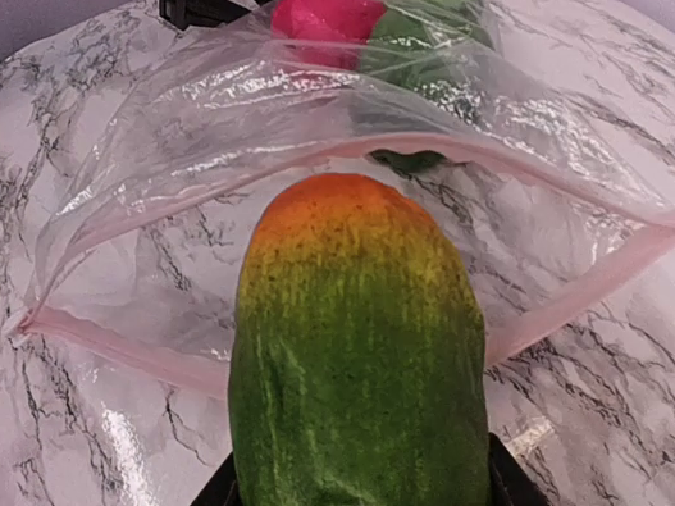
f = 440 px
How much distance separates the camera from the spot at pixel 65,468? A rough figure will do. Say it as you would aloud. -> fifteen centimetres
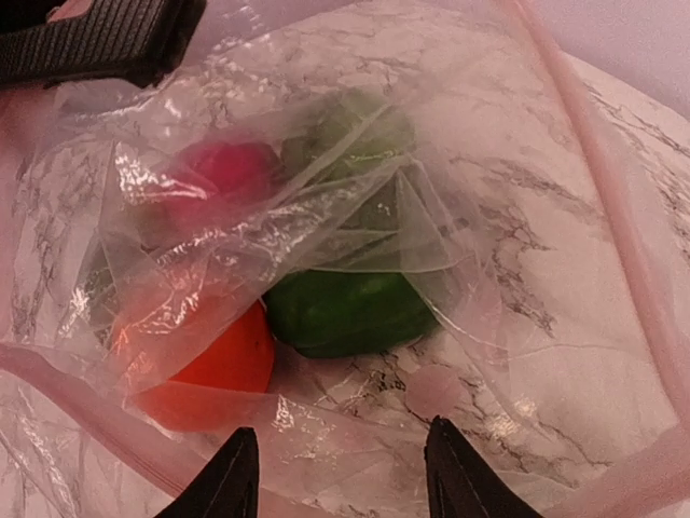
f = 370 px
How much distance separates the camera from the spot at pixel 96,231? A rough figure will do. Say it as you would aloud. -> twenty-nine centimetres
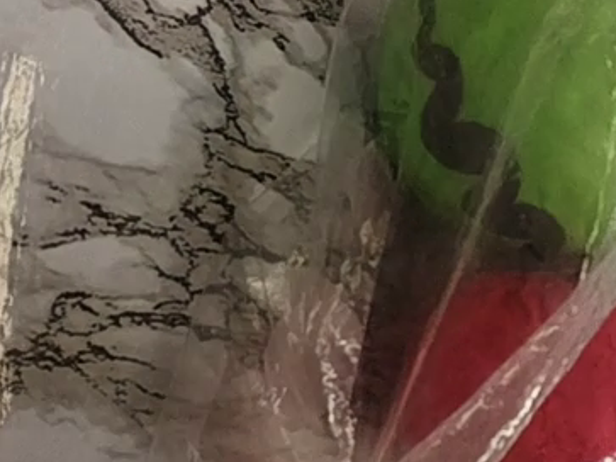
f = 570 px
How much distance separates the camera from the spot at pixel 28,24? A rough figure will do. Say it as you would aloud. -> eight centimetres
